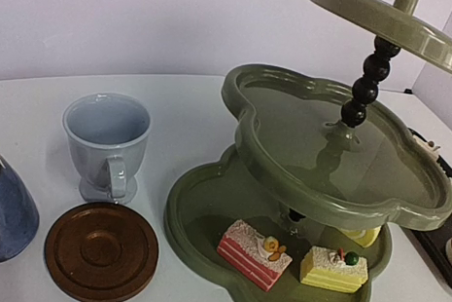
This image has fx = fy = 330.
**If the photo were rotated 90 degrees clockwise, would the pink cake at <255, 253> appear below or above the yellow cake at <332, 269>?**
above

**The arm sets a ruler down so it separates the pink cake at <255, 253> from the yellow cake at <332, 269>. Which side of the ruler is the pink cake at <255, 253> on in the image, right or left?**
left

